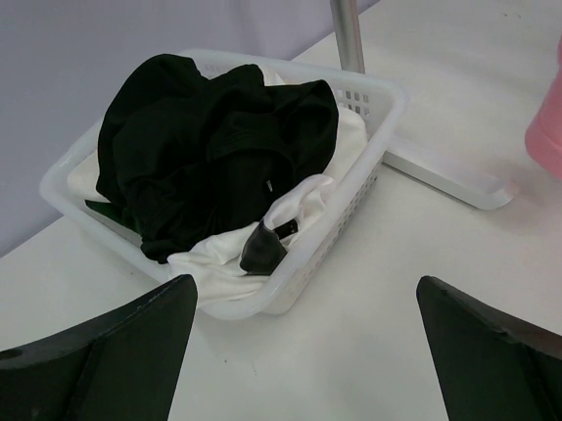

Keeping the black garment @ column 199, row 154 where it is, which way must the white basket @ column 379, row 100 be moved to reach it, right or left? left
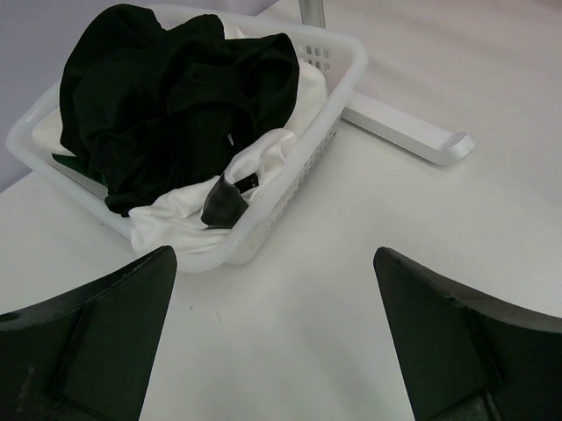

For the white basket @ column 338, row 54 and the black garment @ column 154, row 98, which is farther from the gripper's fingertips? the white basket
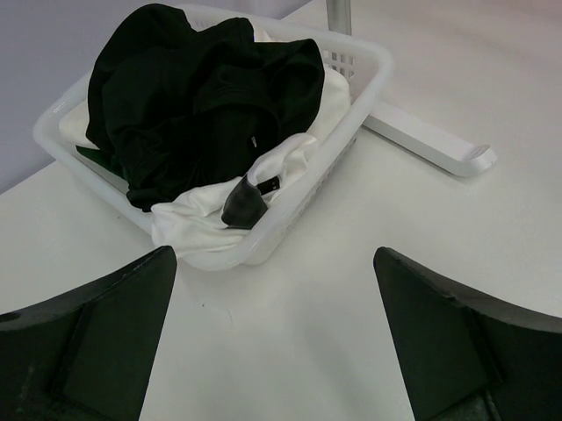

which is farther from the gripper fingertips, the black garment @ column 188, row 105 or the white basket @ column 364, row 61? the white basket
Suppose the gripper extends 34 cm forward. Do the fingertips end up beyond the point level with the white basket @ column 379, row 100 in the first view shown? yes
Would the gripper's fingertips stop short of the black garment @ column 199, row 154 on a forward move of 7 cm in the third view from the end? yes
